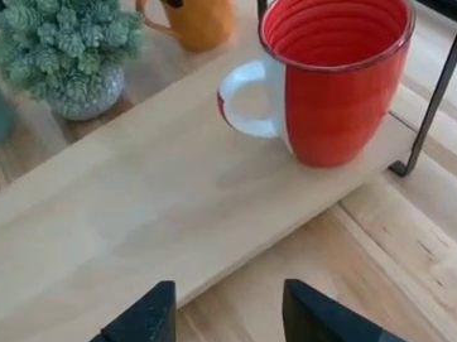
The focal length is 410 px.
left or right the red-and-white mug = Right.
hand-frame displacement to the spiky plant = Left: 127 millimetres, up: 87 millimetres, forward: 302 millimetres.
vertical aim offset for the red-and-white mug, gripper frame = Up: 77 millimetres.
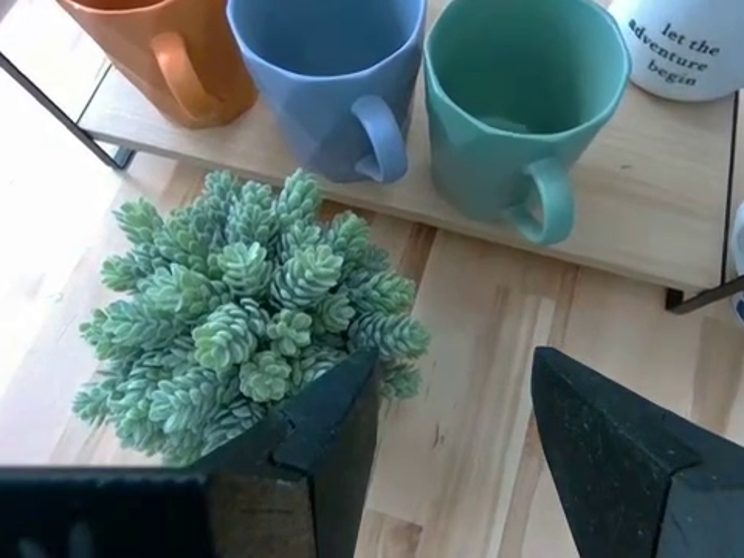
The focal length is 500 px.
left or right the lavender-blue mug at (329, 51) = Left.
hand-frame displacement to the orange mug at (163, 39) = Left: 128 millimetres, up: 83 millimetres, forward: 157 millimetres.
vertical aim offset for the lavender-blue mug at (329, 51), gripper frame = Up: 83 millimetres.
